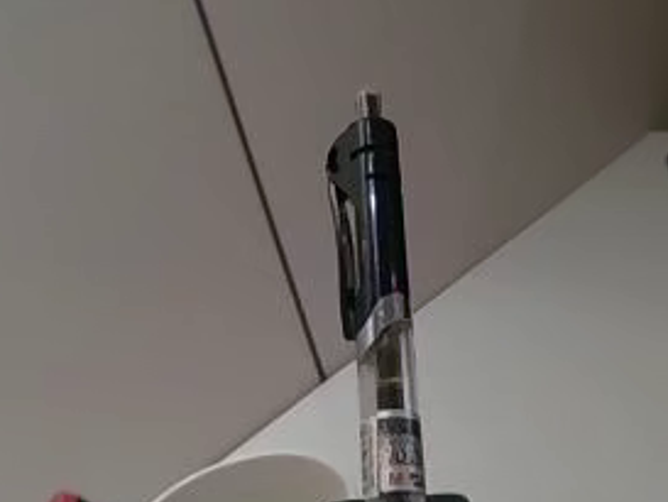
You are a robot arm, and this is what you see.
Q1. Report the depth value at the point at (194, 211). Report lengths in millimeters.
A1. 595

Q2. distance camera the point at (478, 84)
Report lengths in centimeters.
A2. 75.2

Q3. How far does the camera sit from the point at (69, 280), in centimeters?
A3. 54.6

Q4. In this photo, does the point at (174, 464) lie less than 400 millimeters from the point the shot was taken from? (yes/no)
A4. no

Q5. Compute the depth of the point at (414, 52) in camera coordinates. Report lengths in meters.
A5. 0.700

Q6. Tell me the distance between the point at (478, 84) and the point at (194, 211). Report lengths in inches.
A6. 10.8

